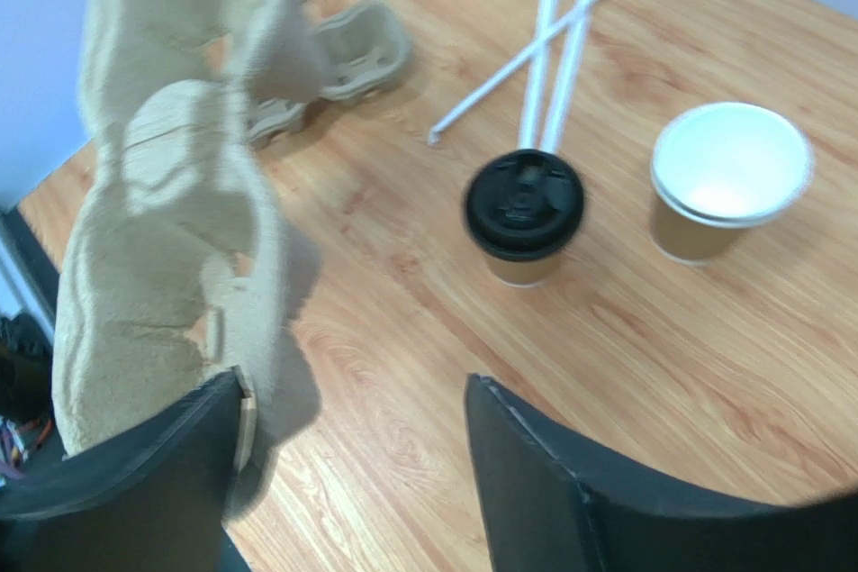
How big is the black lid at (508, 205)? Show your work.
Actual size ≈ 8.3 cm
Edge pixels: (465, 205), (583, 205)
Size in pixels = 583 − 465 = 118 px
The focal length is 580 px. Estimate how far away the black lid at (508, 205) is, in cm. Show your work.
Depth = focal length × actual size / size in pixels = 580 × 8.3 / 118 = 40.8 cm
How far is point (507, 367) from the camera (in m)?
0.482
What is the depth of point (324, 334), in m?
0.536
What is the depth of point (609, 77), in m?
0.548
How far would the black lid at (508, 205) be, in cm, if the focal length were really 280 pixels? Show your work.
Depth = focal length × actual size / size in pixels = 280 × 8.3 / 118 = 19.7 cm
